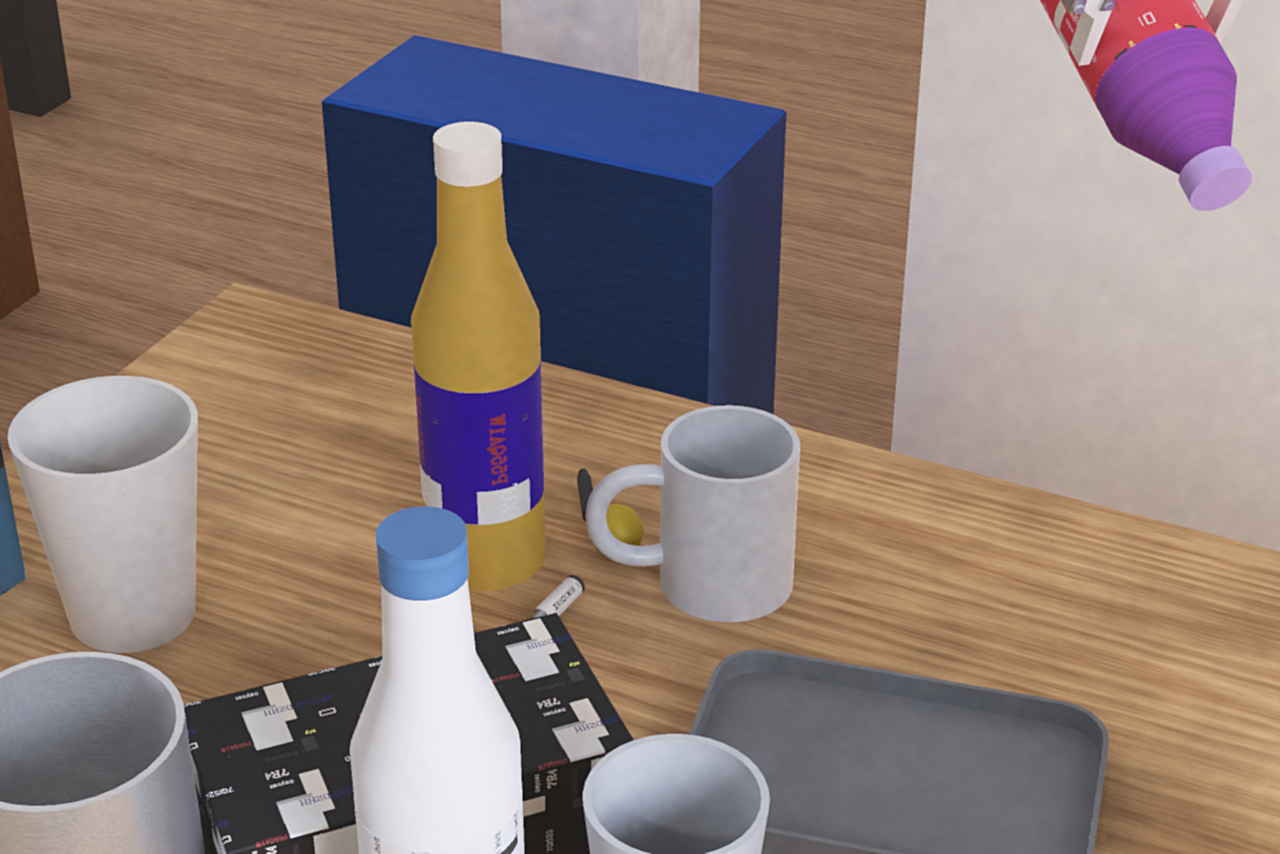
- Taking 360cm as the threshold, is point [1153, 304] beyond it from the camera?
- nope
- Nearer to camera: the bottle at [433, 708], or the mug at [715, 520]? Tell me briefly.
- The closer one is the bottle.
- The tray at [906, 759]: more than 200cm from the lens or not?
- nope
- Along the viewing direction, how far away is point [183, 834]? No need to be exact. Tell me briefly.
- 84cm.
